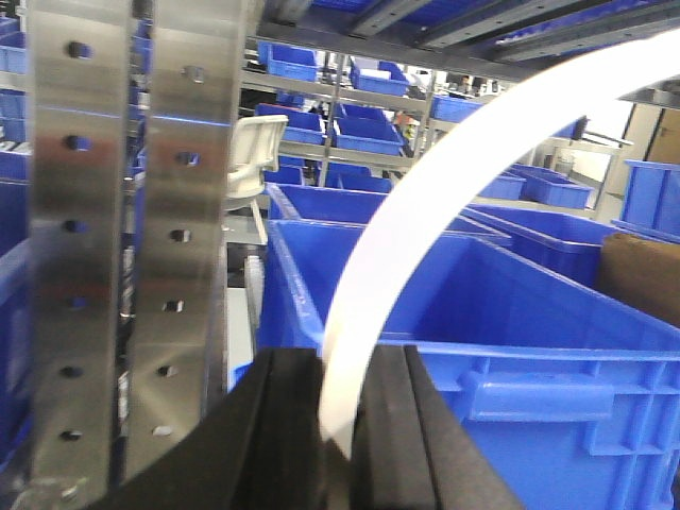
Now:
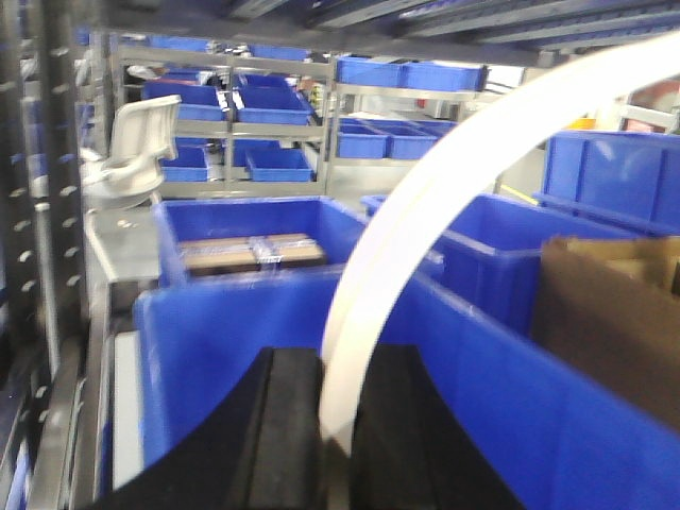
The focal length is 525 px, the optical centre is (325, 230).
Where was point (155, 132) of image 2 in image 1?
[264, 145]
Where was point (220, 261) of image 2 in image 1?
hidden
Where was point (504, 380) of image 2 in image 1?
[547, 306]
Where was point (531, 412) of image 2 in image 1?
[566, 326]
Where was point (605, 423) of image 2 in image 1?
[619, 320]
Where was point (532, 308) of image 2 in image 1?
hidden
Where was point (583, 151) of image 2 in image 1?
[663, 181]
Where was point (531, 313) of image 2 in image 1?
hidden
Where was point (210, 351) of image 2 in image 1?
[314, 271]
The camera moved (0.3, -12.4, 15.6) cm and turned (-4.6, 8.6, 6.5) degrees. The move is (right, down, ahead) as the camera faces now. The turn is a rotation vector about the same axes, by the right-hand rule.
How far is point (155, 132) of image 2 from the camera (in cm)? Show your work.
Same point in image 1: (264, 145)
Lens distortion: small
Corrected for the turn = (264, 145) rotated by (4.6, -8.6, -6.5) degrees = (168, 110)
Disparity in y = 110 - 132 = -22 px
Pixels from centre = 110 - 230 = -120 px
Depth = (focal length * move down - pixels from centre * move ahead) / disparity = (525 * (-12.4) - (-120) * 15.6) / (-22) = (-6510 - (-1872)) / (-22) = -4638 / (-22) = 210.8 cm
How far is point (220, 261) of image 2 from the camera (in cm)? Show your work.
Same point in image 1: hidden, so can't triangulate
Depth ≈ 89.4 cm
